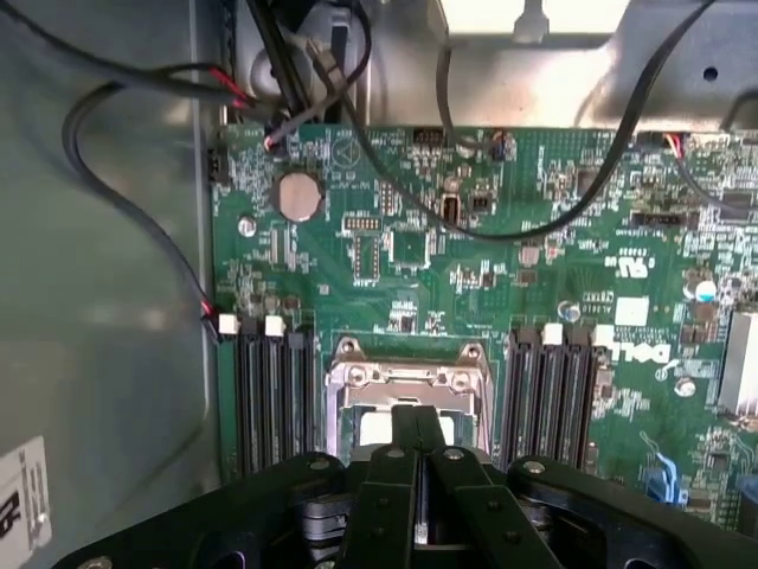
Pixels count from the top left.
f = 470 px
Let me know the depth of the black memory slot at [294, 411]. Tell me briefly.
Looks like 222 mm.

